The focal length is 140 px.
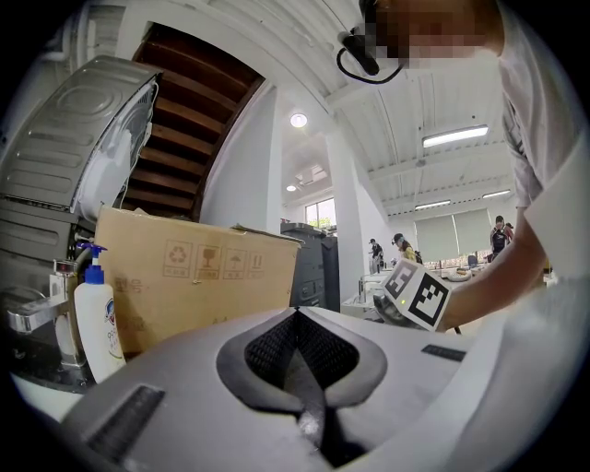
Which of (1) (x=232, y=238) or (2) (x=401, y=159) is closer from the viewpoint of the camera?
(1) (x=232, y=238)

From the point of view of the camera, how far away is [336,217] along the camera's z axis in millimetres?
1392

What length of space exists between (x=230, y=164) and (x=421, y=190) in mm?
4829

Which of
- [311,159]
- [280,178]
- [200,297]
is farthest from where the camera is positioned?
[311,159]

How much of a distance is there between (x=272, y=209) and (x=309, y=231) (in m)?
0.451

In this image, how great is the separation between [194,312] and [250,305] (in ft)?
0.457

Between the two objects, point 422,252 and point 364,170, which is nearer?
point 364,170

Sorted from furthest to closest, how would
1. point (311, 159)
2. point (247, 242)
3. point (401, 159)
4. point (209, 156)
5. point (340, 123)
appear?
1. point (311, 159)
2. point (401, 159)
3. point (340, 123)
4. point (209, 156)
5. point (247, 242)

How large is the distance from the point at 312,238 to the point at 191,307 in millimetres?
1005

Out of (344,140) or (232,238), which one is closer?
(232,238)

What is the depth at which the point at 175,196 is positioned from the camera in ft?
5.051

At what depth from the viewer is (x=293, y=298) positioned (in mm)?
902

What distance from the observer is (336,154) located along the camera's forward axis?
147.8cm

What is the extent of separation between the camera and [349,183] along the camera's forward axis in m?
1.333

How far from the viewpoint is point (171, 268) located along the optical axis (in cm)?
21.1

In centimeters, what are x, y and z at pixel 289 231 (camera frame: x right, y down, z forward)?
(-4.5, -2.7, 100.2)

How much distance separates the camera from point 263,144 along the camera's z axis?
0.871m

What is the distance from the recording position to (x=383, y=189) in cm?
335.4

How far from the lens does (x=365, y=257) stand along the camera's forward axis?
1.204 m

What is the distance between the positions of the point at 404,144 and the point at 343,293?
8.661 feet

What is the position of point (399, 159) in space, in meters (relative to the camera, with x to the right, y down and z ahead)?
(2.057, -1.514, 2.160)

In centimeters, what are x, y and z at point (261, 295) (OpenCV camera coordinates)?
(-9.4, 16.6, 36.2)

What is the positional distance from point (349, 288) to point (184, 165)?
225.9cm
